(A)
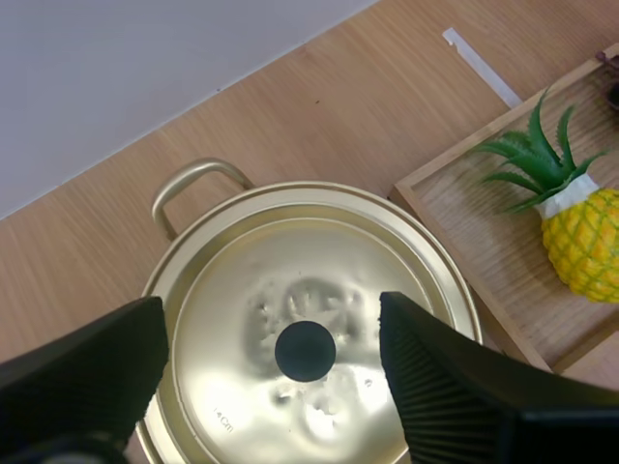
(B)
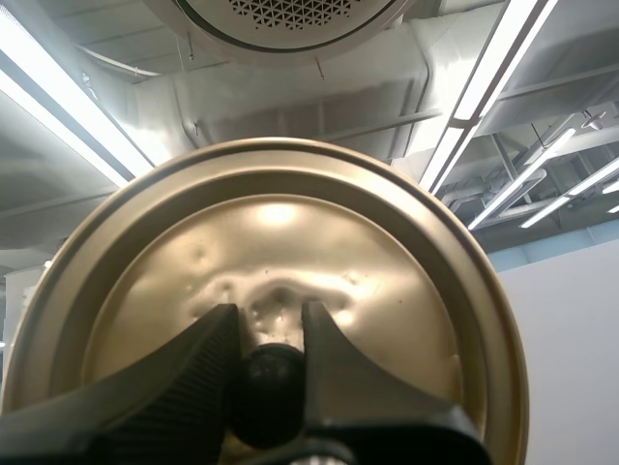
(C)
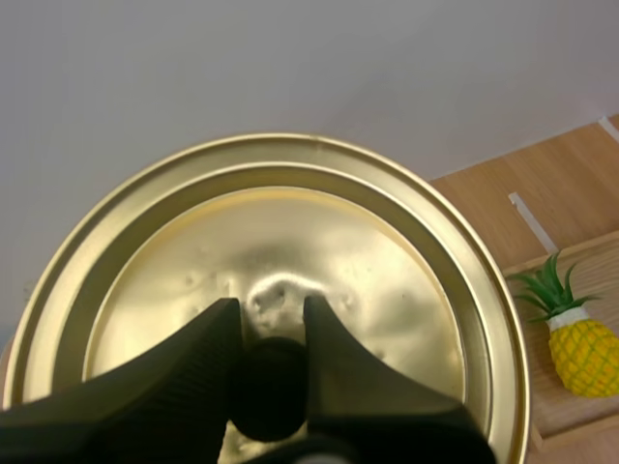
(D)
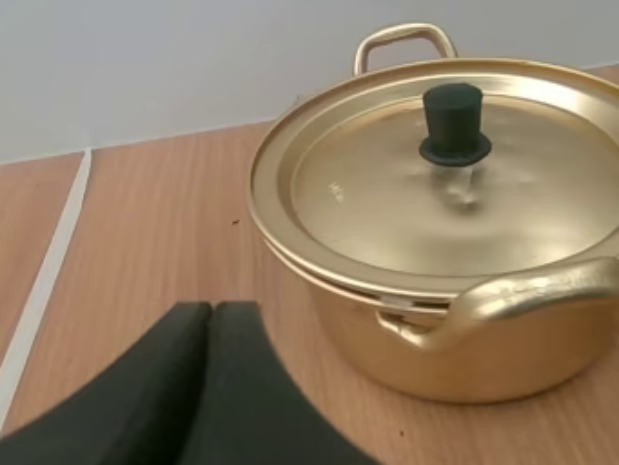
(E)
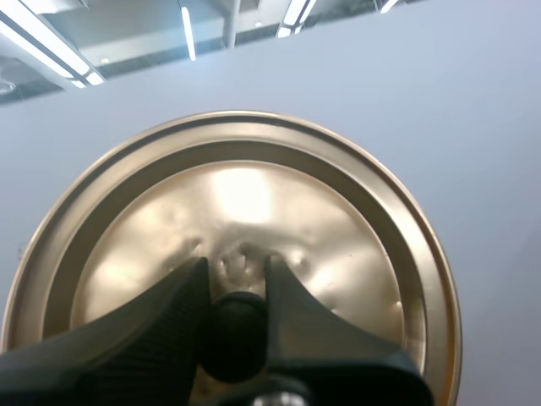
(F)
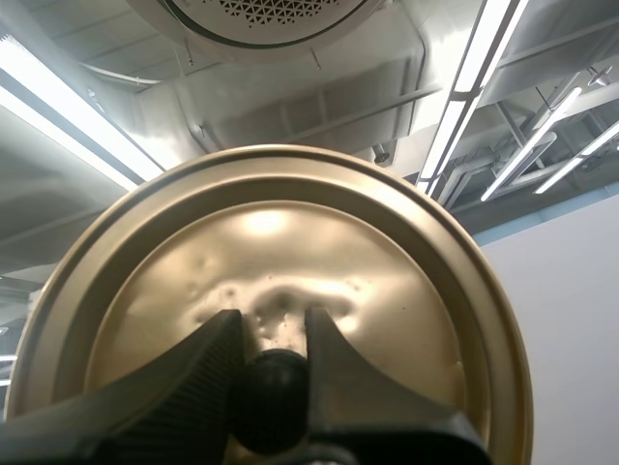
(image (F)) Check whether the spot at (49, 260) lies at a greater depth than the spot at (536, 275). yes
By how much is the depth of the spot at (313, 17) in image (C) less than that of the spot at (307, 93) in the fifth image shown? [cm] 13.3 centimetres
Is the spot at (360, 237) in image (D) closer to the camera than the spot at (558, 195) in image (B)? yes
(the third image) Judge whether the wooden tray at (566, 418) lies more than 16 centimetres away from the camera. yes
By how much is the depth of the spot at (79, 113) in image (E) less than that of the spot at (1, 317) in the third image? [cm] 10.2 centimetres
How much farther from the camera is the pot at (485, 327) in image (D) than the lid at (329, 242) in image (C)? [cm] 4.6 centimetres
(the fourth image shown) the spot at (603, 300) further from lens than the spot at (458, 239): no
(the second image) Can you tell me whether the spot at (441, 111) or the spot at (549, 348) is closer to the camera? the spot at (549, 348)
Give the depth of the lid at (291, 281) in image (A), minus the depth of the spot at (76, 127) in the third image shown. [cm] -8.3 centimetres
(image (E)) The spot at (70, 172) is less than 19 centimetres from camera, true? no
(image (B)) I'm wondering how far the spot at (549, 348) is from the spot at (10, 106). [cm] about 216.5 centimetres
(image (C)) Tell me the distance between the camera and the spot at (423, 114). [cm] about 38.4 centimetres
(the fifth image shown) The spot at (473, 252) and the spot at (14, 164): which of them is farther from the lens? the spot at (473, 252)
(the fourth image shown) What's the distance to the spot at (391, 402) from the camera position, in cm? about 28.6 centimetres
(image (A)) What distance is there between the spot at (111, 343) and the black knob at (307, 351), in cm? about 8.4 centimetres
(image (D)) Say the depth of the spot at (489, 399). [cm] about 26.8 centimetres
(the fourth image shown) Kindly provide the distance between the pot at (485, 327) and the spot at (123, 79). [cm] about 35.2 centimetres
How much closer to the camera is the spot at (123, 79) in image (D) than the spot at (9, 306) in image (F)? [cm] 309.7 centimetres
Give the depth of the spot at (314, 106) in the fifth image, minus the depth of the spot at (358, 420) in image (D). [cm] 11.4 centimetres
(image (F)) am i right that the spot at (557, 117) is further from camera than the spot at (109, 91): yes
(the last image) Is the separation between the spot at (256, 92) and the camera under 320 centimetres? yes
